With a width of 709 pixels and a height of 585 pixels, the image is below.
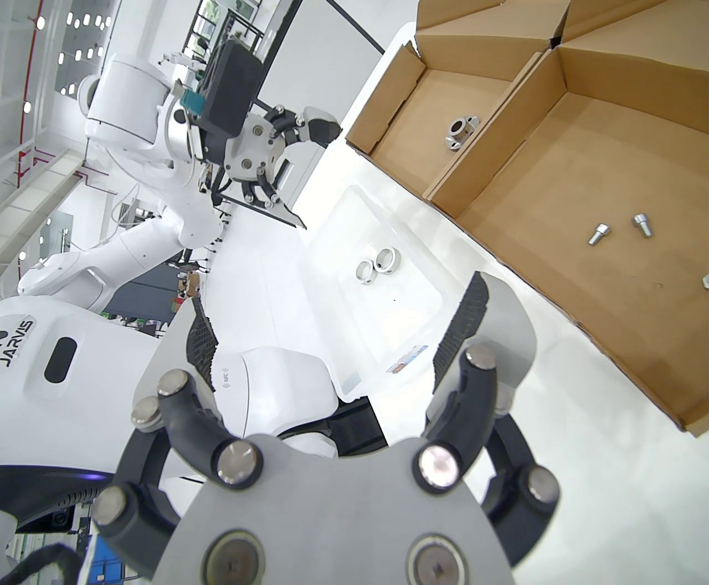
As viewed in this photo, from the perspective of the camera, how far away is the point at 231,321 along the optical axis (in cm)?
363.8

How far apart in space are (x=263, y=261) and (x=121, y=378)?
2.892m

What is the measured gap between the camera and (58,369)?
1.062 ft

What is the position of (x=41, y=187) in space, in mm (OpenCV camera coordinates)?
(-5715, -1847, 4844)

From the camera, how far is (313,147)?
1.020 meters

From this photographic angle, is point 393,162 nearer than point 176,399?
No

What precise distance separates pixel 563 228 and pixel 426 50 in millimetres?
443

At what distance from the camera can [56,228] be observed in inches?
201.91

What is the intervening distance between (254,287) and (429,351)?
3107 millimetres

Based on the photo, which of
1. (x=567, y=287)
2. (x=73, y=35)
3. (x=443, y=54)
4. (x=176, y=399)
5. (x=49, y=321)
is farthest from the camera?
(x=73, y=35)

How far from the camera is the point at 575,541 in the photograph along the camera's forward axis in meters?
0.199

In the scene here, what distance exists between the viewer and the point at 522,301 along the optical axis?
0.950ft

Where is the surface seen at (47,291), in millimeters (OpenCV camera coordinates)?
(-507, 16, 445)

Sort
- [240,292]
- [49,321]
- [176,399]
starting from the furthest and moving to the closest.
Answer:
[240,292] > [49,321] > [176,399]

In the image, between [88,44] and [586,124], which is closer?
[586,124]

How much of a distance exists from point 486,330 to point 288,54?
3.393 feet

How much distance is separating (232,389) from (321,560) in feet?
1.525

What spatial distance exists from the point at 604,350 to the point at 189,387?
0.283 meters

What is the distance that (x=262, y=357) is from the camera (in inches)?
20.85

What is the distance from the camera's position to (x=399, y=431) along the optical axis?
37.1 centimetres

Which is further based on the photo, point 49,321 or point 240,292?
point 240,292

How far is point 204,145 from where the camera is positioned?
292 millimetres

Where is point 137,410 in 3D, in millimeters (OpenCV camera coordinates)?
(-58, 38, 76)
